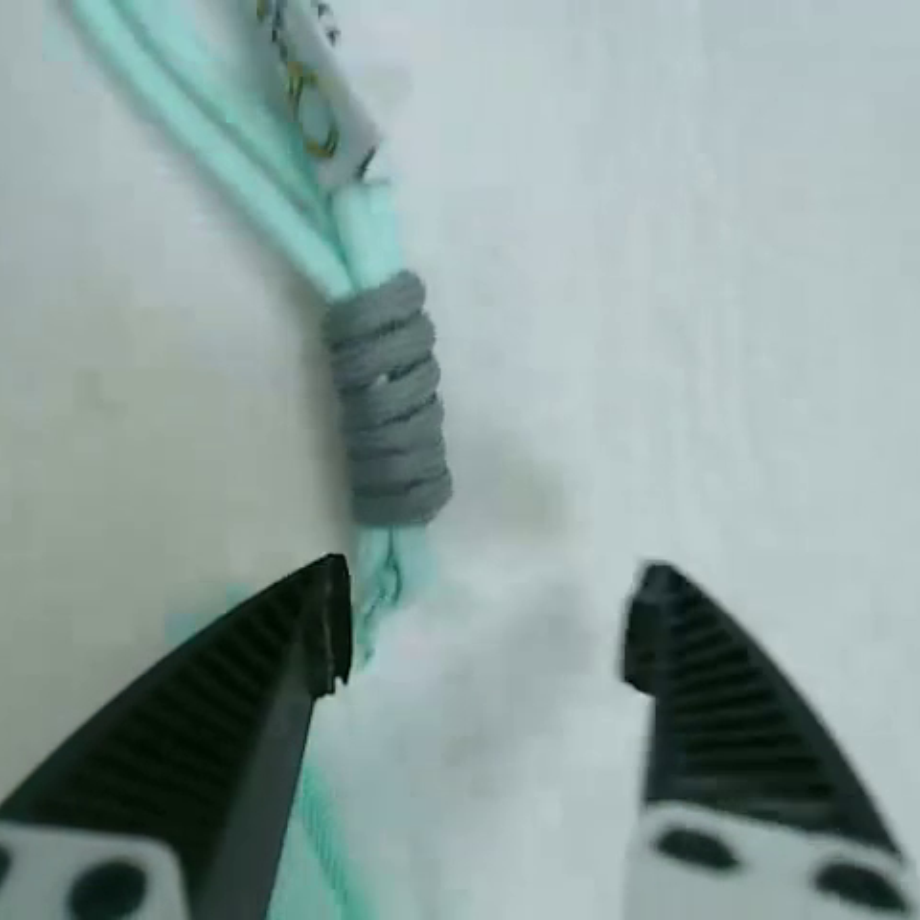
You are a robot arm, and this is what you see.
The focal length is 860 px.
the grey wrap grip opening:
1.5 cm
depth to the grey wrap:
13.9 cm
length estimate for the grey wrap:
3.9 cm
